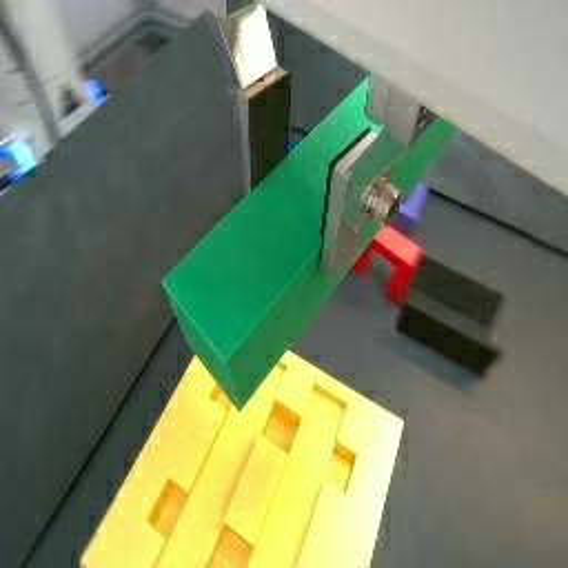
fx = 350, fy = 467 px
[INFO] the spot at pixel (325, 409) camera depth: 379 millimeters
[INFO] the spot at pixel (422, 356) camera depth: 462 millimeters
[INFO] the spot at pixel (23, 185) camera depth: 361 millimeters
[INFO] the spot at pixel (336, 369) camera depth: 451 millimeters
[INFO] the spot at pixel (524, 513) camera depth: 377 millimeters
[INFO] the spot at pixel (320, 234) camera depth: 150 millimeters
